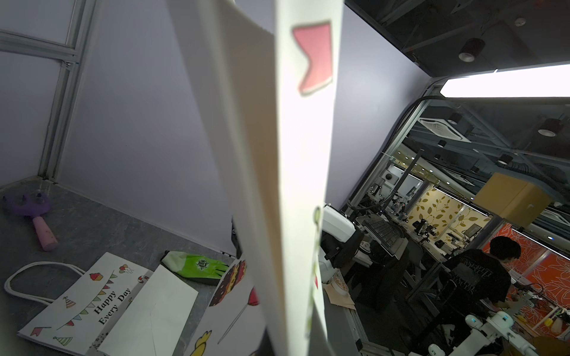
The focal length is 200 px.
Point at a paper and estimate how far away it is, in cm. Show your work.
Pixel: (145, 333)
Edge pixels: (129, 306), (177, 341)
Span in pixels = sqrt((177 - 129)^2 + (341 - 306)^2) = 59 px
Physical span: about 14.0 cm
Distance from the camera = focal length * physical span / span in pixels = 200 * 14.0 / 59 = 47.5 cm
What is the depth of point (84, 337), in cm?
40.7
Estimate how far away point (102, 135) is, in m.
0.66
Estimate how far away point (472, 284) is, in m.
1.76
